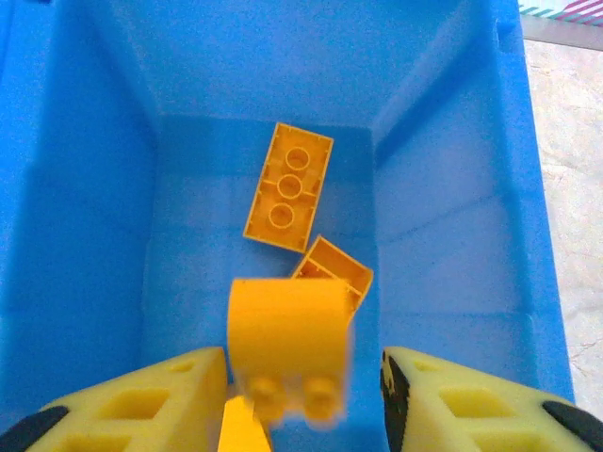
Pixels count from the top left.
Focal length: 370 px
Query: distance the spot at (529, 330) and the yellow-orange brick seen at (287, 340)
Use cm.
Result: 6.9 cm
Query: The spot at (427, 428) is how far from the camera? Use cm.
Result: 6.2 cm
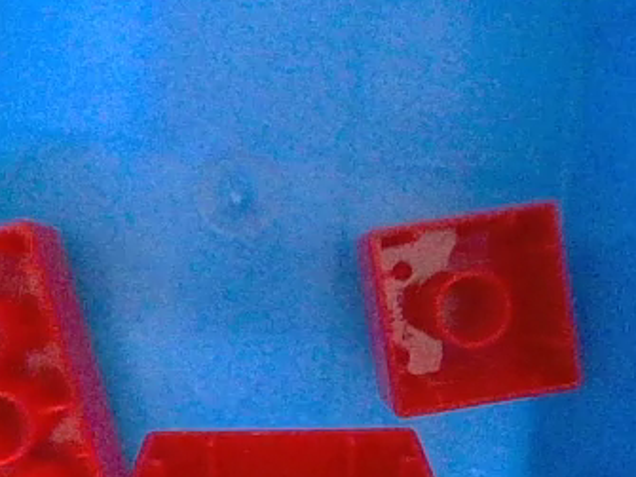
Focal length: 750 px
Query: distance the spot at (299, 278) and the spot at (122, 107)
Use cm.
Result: 4.8 cm
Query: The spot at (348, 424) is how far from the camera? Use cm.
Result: 14.5 cm
